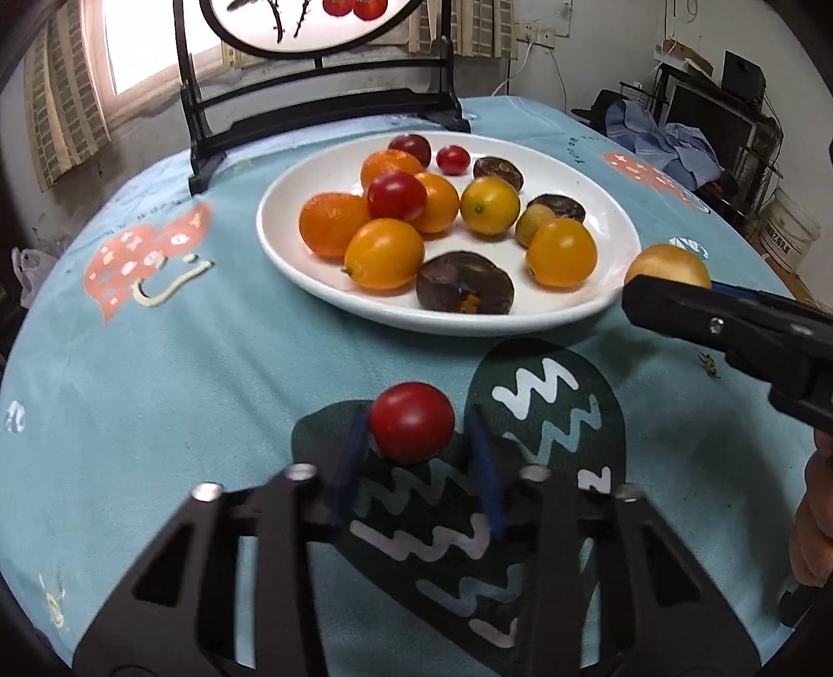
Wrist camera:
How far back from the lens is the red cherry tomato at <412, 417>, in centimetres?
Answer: That's 10 centimetres.
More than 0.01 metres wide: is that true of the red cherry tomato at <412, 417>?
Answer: Yes
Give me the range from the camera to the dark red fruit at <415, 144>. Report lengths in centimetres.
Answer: It's about 24 centimetres away.
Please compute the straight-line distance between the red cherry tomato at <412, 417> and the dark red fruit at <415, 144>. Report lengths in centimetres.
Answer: Straight line: 23 centimetres.
